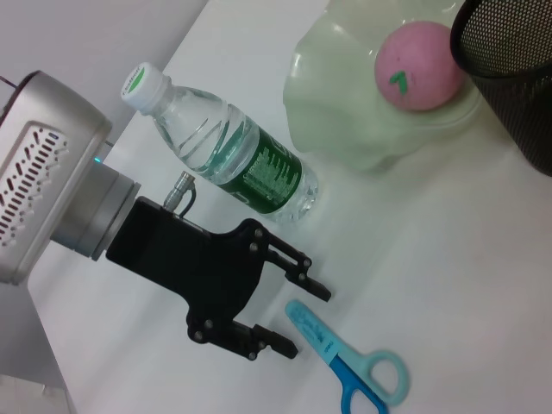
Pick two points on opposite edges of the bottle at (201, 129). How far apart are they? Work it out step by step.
Real size ≈ 17.7 cm
Opposite edges: (132, 72), (304, 213)
Apparent size = √((304 − 132)² + (213 − 72)²) = 222 px
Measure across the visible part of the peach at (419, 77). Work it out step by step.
Real size ≈ 6.5 cm
Opposite edges: (401, 26), (432, 110)
Apparent size = √((432 − 401)² + (110 − 26)²) = 90 px
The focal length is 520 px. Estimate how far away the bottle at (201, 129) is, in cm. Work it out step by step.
Distance = focal length × real size ÷ apparent size = 520 × 17.7 ÷ 222 = 41.5 cm
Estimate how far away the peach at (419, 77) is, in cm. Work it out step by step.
Distance = focal length × real size ÷ apparent size = 520 × 6.5 ÷ 90 = 37.6 cm
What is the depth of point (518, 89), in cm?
25.4
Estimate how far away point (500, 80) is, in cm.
25.2
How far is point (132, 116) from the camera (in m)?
0.863
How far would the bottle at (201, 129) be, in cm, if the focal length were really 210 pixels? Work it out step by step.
Distance = focal length × real size ÷ apparent size = 210 × 17.7 ÷ 222 = 16.7 cm
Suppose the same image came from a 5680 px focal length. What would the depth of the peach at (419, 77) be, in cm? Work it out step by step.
Distance = focal length × real size ÷ apparent size = 5680 × 6.5 ÷ 90 = 410.2 cm
